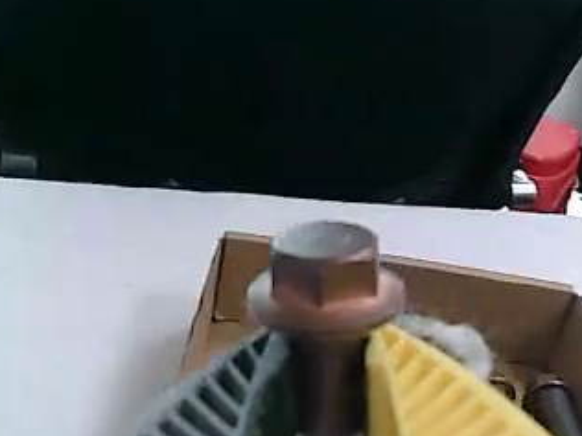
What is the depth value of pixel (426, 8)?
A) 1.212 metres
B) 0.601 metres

B)

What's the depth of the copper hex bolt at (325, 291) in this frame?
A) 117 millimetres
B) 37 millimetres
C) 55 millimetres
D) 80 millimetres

A)

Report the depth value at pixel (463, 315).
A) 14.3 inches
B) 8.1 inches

A)

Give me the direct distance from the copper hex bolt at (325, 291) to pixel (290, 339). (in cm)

1.0 centimetres

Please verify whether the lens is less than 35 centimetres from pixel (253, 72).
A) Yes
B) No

B)

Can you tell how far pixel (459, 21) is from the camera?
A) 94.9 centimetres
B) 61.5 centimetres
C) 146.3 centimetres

B)

